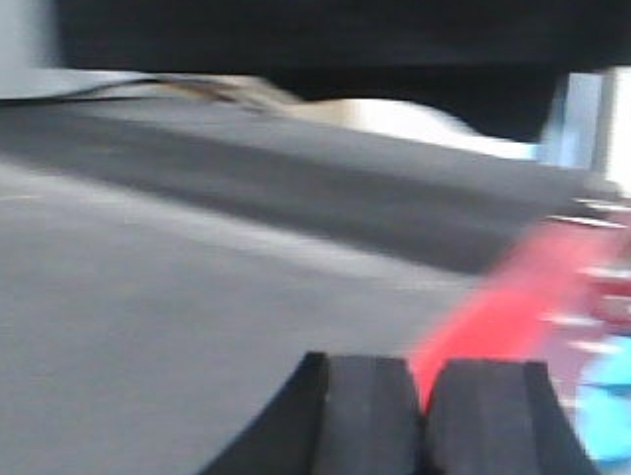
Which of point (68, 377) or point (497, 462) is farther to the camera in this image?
point (68, 377)

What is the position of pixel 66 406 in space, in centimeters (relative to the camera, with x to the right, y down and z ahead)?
(-10.3, 7.1, 42.2)

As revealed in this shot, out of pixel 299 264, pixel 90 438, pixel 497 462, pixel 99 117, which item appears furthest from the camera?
pixel 99 117

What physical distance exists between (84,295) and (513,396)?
0.448 metres

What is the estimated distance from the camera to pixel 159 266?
1.908 ft

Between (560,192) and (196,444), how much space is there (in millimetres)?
411

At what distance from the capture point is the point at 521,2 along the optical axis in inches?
25.70

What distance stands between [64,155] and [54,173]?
0.144 ft

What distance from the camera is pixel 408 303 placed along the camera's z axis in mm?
529

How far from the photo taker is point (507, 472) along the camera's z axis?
9.3cm

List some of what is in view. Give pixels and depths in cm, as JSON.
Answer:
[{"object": "grey worktop", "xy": [32, 299], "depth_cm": 50.8}]

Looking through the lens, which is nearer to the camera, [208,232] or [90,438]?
[90,438]

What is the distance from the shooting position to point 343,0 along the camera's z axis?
697mm

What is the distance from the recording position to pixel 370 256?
1.960ft

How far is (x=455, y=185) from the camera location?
0.727 meters

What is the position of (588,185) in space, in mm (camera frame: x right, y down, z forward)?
(210, -41, 732)

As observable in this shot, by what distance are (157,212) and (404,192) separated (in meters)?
0.178

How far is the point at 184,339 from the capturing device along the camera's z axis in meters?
0.486
